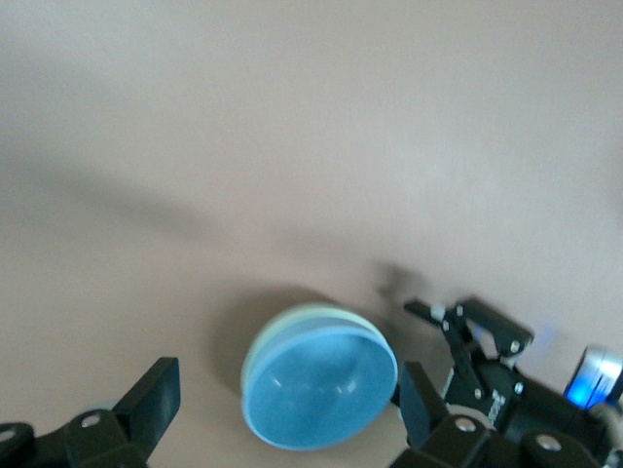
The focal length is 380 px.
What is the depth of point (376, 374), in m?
0.343
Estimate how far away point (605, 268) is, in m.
0.412
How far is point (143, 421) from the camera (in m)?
0.120
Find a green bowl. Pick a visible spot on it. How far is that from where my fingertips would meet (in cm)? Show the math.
Where the fingertips would meet: at (290, 381), depth: about 16.4 cm
Green bowl: at (260, 346), depth: about 31.1 cm
Ahead = object depth - fingertip depth = 31.1 - 16.4 = 14.7 cm
Right of the fingertips: about -3.4 cm
Down from the fingertips: about 2.7 cm
Distance = sqrt(ahead^2 + right^2 + down^2) = sqrt(14.7^2 + (-3.4)^2 + 2.7^2) = 15.3 cm
